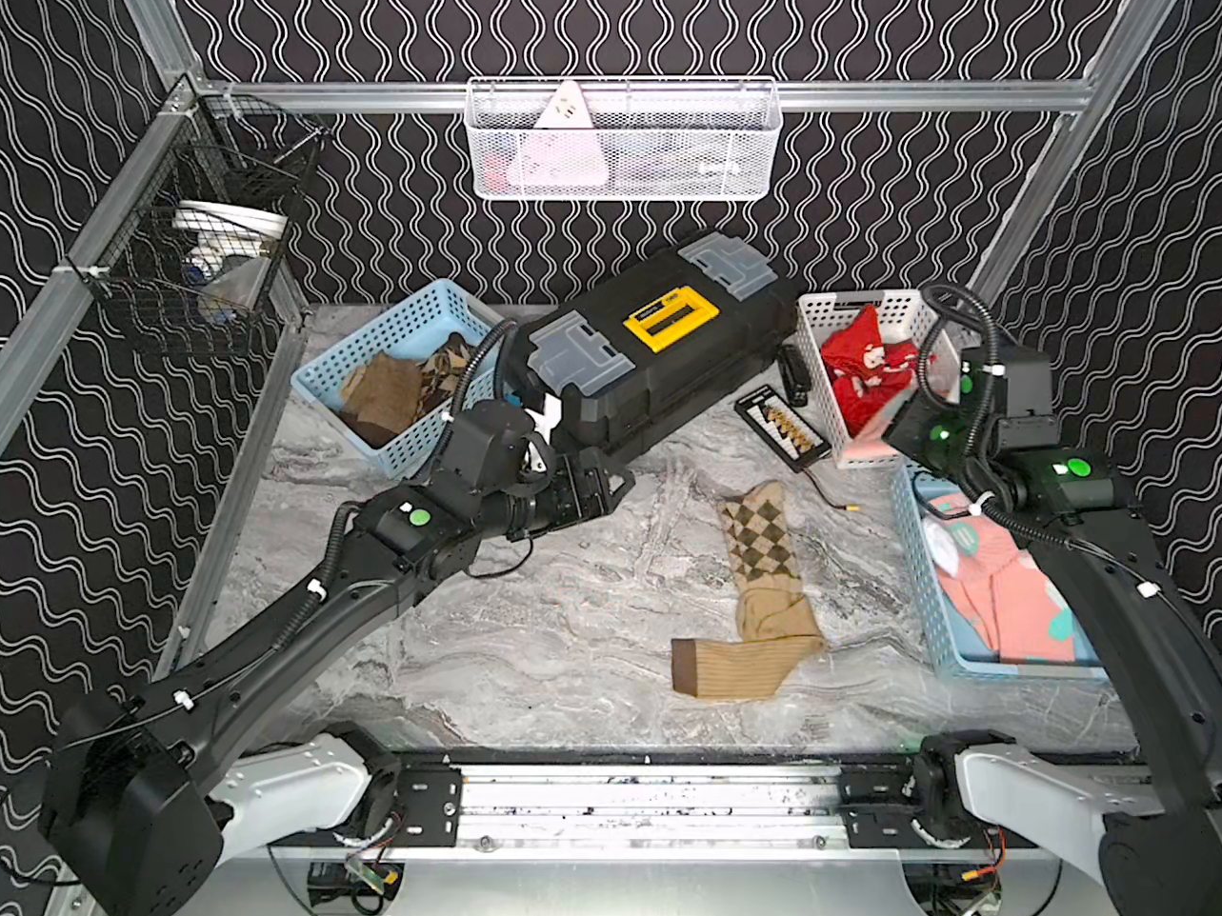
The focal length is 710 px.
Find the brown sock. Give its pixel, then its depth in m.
(380, 402), 0.999 m
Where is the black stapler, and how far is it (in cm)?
(793, 372), 111.0 cm
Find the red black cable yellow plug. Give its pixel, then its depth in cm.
(843, 507), 98.5 cm
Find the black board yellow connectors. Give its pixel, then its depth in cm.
(780, 425), 105.9 cm
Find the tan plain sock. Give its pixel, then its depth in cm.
(780, 628), 87.6 cm
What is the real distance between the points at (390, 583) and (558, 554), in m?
0.455
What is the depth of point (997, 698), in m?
0.833
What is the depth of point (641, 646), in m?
0.870
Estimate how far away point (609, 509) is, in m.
0.673
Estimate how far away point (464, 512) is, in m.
0.590
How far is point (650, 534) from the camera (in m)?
0.967
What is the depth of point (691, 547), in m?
0.954
